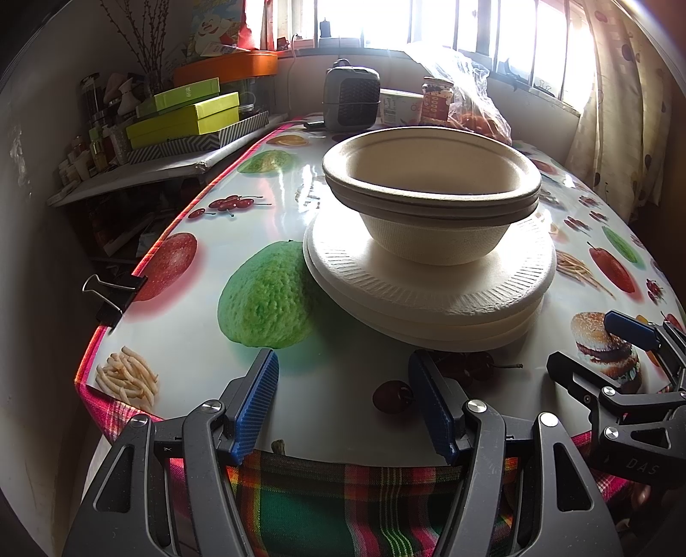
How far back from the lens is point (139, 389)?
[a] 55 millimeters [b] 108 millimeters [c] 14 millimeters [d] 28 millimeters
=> b
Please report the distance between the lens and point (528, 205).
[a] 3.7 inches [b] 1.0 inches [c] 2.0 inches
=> a
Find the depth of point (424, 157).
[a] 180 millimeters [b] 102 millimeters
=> a
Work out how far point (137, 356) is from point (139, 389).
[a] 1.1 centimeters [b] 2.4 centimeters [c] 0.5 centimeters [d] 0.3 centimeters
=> b
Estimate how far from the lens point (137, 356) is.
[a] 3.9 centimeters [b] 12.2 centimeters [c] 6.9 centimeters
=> b
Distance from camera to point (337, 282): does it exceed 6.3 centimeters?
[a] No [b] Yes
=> b
